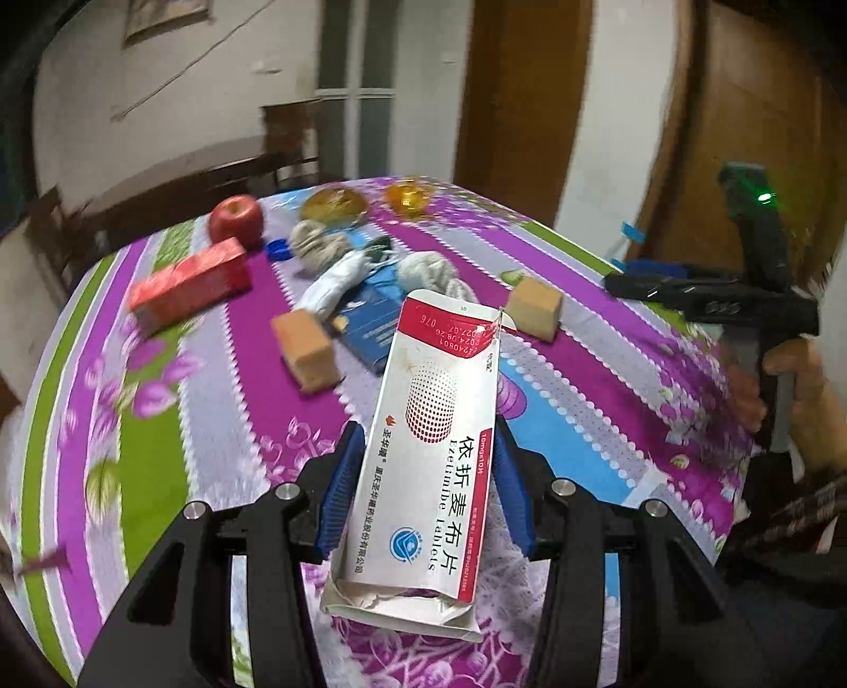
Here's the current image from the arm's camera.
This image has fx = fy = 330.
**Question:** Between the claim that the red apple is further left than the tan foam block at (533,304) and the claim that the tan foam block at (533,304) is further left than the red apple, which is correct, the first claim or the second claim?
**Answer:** the first claim

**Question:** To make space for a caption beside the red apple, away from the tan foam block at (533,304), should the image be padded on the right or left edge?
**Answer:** left

